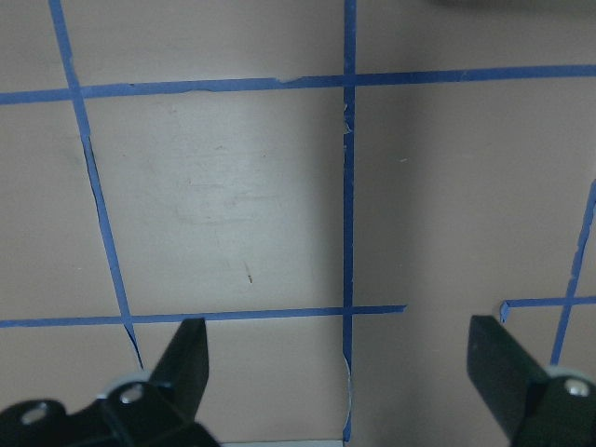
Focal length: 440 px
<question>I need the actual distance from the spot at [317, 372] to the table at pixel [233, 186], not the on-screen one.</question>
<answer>241 millimetres</answer>
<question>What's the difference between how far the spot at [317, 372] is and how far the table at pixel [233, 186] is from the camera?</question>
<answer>88 millimetres</answer>
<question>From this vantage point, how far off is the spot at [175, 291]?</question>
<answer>459 millimetres</answer>
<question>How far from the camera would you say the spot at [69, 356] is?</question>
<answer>490 millimetres</answer>
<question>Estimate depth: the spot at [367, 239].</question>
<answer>441 millimetres</answer>
